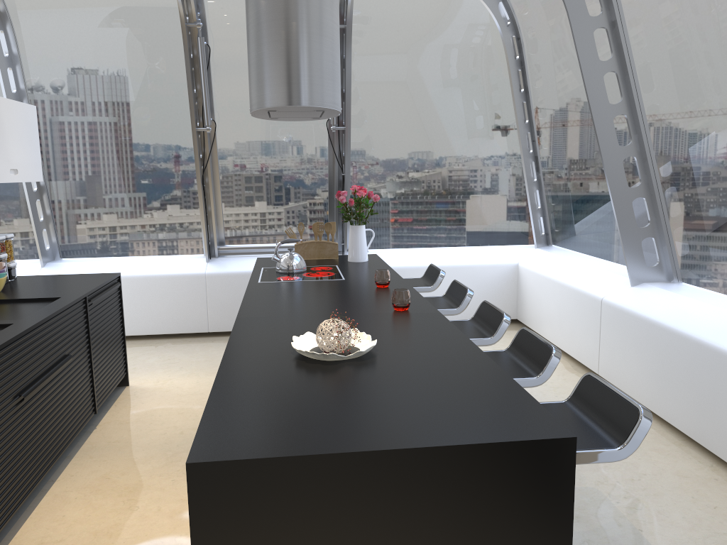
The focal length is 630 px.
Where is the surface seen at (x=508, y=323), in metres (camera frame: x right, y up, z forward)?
(0.71, -0.25, 3.07)

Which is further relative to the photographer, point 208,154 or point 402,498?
point 208,154

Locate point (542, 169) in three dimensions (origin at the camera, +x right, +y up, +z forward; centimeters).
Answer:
(180, 103, 634)

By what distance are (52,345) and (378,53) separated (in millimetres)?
3889

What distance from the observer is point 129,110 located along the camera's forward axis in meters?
5.74

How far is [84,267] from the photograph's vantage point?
235 inches

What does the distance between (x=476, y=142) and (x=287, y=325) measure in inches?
156

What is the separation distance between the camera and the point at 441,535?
1.66 metres

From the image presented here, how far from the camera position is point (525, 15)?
5462 mm

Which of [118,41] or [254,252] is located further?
[254,252]

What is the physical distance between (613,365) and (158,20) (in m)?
4.61

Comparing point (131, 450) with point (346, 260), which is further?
point (346, 260)

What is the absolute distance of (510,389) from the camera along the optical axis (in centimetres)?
203

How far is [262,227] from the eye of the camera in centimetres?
637

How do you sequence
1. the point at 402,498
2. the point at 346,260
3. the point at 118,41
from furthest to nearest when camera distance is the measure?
1. the point at 118,41
2. the point at 346,260
3. the point at 402,498

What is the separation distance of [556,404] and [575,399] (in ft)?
0.22

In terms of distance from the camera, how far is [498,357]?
109 inches

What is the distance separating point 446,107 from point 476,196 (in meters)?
0.99

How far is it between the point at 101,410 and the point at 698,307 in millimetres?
3869

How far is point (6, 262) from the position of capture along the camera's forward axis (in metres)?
4.19

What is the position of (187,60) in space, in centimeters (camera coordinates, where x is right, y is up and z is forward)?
(-149, 179, 533)

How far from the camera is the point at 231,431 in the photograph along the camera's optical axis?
1726mm

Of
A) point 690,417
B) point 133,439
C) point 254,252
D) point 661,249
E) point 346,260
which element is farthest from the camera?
point 254,252
